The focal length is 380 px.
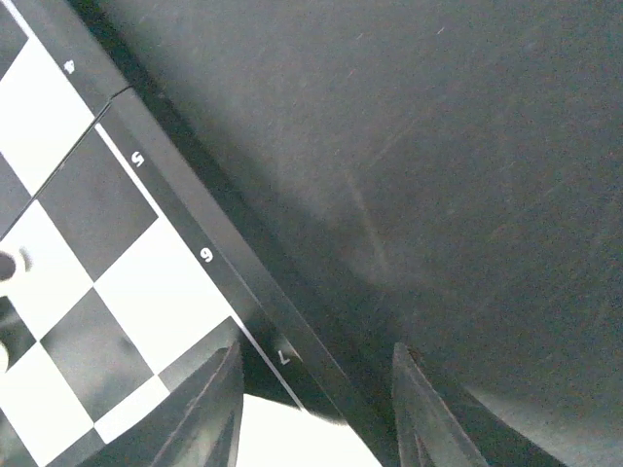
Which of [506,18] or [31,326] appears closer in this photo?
[506,18]

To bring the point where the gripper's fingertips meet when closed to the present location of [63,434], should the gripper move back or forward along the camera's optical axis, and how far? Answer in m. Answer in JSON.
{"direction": "forward", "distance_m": 0.022}

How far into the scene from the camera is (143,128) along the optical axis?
9.6 cm

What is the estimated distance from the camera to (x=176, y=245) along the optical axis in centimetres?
9.7

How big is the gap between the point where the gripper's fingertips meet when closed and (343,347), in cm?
0.8

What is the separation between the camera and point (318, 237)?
10.2cm

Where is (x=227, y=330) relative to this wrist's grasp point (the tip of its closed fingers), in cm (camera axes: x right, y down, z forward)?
(-2.3, -0.9, 0.0)

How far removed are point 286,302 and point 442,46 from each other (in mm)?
71

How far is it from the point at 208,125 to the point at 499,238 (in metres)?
0.082

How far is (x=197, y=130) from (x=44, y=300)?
0.068 m

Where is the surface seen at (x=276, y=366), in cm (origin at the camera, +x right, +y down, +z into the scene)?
(-0.8, 3.2, 9.3)

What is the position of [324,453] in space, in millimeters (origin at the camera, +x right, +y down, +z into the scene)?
(4, 54, 93)

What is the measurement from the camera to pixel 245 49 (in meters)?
0.102

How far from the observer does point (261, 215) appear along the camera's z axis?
106 millimetres

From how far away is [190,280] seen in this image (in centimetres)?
9.7

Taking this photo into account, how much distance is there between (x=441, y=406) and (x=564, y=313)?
4.6 cm

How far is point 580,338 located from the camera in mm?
87

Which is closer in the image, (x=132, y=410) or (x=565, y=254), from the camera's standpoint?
(x=565, y=254)

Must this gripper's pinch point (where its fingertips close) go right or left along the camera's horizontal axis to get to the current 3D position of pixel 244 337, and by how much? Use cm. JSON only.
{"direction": "left", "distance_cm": 1.8}

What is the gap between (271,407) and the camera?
95 mm

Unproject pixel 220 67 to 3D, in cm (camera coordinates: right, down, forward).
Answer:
(-2.4, -4.6, 10.5)

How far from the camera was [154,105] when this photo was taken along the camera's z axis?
3.96 inches

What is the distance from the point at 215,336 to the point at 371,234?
47mm

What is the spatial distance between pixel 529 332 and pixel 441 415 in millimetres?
44

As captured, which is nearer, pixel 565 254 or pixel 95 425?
pixel 565 254
